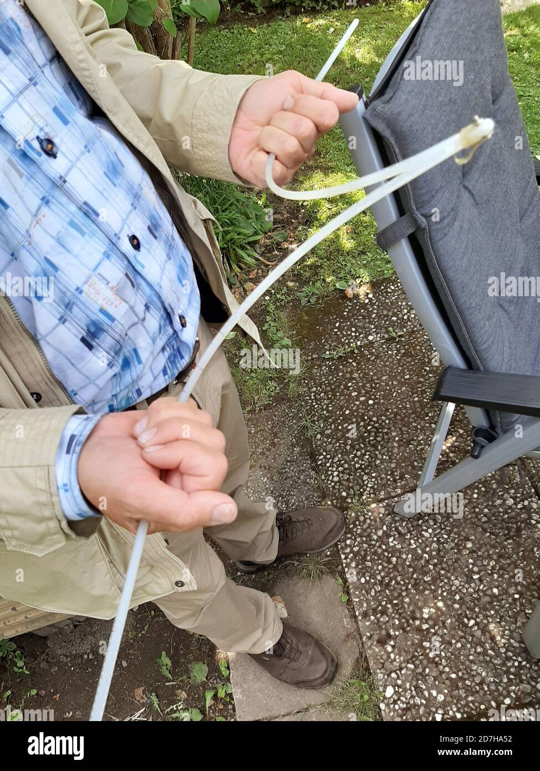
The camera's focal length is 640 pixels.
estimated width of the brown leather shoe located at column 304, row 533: 90 millimetres
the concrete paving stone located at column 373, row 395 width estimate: 463 millimetres
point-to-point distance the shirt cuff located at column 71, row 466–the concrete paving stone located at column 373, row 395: 984 millimetres
